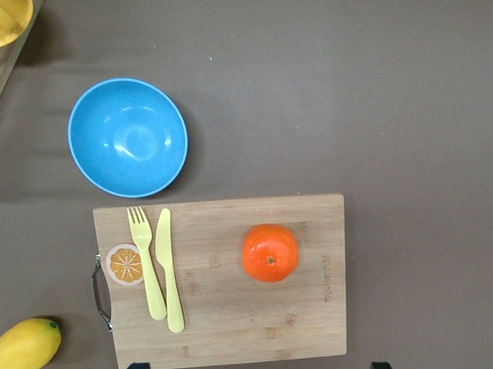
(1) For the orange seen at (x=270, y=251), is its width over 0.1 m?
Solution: No
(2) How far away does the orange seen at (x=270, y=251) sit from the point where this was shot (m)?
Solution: Approximately 0.446 m.
